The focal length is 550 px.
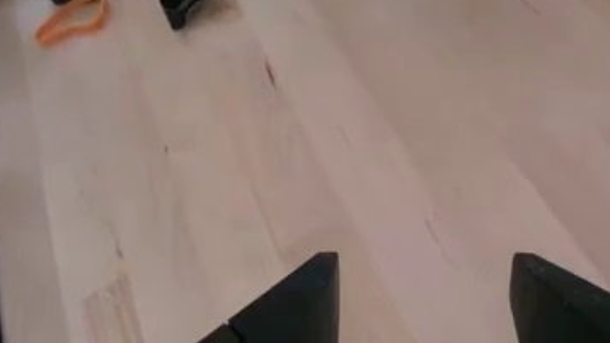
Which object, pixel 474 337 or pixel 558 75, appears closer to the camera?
pixel 474 337

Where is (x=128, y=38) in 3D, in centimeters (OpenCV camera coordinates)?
(-13.8, -10.6, 46.7)

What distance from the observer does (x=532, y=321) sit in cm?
9.1

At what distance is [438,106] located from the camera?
0.33m

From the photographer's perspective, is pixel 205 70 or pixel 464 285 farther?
pixel 205 70

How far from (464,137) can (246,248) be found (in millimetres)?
143

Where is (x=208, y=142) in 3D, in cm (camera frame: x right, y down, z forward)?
(-6.3, -1.9, 38.3)

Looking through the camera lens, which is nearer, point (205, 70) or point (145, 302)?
point (145, 302)

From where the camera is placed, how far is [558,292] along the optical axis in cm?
8.1

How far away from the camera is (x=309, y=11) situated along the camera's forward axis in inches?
15.87

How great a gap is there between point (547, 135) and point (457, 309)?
10.8 cm

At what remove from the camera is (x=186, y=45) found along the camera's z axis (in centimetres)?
43.6

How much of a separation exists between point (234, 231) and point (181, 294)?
47 mm

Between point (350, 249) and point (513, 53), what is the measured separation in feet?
0.50

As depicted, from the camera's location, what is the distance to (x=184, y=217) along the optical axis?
0.36 meters

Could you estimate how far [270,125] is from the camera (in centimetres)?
36.9

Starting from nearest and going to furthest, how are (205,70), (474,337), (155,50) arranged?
(474,337)
(205,70)
(155,50)

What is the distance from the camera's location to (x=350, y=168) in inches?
12.99

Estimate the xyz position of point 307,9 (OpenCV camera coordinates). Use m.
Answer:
(0.003, -0.117, 0.405)

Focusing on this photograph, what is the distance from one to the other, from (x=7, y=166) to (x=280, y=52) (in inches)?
8.99

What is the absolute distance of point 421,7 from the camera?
1.197 feet

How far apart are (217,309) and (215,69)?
17.7 centimetres

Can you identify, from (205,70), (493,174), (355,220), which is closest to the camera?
(493,174)
